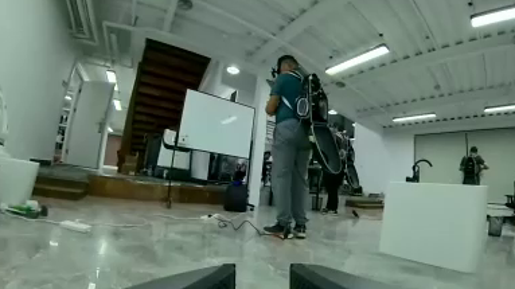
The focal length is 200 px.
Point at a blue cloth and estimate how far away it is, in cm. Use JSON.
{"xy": [285, 86], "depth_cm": 165.7}
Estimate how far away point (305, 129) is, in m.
1.656
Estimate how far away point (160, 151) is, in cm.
359.3
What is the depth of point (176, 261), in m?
0.943
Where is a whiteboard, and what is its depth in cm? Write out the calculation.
Location: (214, 124)
Edge pixels: (212, 151), (222, 98)
Apparent size = sqrt((222 - 212)^2 + (151 - 98)^2) = 54 px
Real size ≈ 82.9 cm
Distance = focal length * real size / apparent size = 200 * 82.9 / 54 = 307.0 cm
